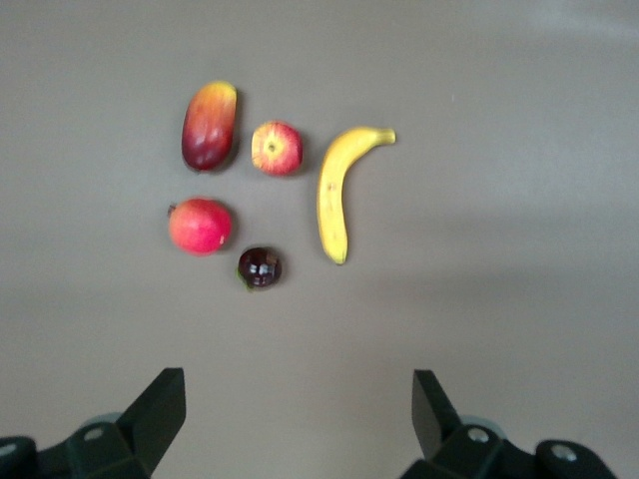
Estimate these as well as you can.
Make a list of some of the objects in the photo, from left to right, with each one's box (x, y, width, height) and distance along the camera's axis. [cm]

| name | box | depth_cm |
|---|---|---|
| red apple | [169, 197, 63, 59] | 50.1 |
| red apple | [182, 82, 55, 90] | 49.5 |
| red apple | [252, 121, 51, 55] | 48.4 |
| yellow banana | [317, 127, 78, 137] | 50.6 |

